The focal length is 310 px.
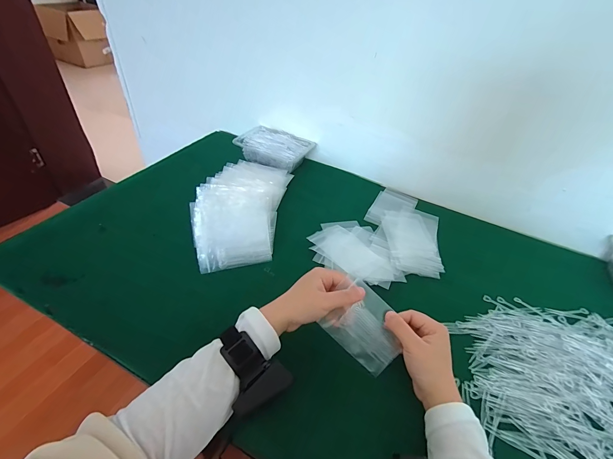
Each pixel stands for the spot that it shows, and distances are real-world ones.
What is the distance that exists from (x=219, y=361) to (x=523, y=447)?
14.47 inches

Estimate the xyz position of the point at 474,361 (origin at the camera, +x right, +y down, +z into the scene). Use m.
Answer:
(0.238, 0.188, 0.434)

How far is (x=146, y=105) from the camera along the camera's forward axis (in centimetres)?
100.0

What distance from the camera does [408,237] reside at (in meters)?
0.605

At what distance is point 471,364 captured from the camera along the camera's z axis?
43.1 cm

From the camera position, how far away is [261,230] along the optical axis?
54.0 centimetres

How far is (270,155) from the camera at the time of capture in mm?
720

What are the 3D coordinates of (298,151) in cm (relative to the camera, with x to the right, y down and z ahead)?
(-1.9, -18.9, 73.9)

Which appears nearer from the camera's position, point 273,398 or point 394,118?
point 273,398

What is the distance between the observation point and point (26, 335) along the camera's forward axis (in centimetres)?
113.6

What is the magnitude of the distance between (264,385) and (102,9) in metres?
0.999

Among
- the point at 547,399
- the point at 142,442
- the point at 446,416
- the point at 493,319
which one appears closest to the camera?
the point at 142,442

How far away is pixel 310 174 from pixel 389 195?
0.192 meters

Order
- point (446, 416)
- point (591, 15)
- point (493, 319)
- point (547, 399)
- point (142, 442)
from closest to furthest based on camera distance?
point (142, 442) < point (446, 416) < point (547, 399) < point (493, 319) < point (591, 15)

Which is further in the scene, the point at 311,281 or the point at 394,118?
the point at 394,118

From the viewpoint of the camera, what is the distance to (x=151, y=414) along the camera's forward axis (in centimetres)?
31.3

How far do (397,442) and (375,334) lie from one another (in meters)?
0.166

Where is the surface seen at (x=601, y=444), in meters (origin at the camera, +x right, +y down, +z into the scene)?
(0.353, 0.258, 0.366)

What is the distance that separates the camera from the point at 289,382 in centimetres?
47.8

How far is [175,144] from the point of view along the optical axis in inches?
43.42

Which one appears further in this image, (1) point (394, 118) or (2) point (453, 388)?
(1) point (394, 118)

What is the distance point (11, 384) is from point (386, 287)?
1289 millimetres

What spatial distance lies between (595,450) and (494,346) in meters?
0.141
